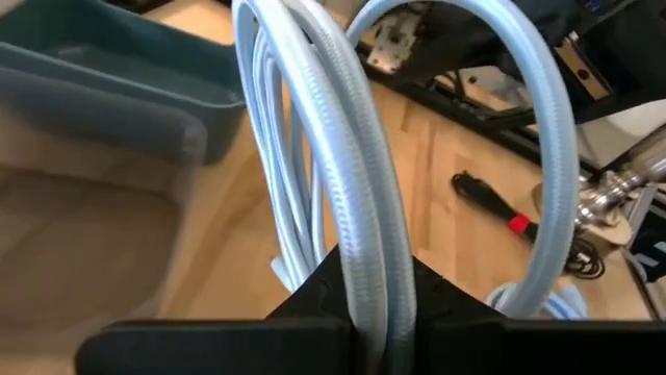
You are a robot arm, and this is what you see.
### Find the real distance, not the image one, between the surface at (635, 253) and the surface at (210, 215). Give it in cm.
71.0 centimeters

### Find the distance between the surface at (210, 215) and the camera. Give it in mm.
275 millimeters

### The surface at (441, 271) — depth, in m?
0.327 meters

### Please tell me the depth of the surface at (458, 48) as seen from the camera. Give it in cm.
16.2 centimeters

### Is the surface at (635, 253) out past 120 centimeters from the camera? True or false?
False

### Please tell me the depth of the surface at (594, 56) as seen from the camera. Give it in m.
0.155 meters

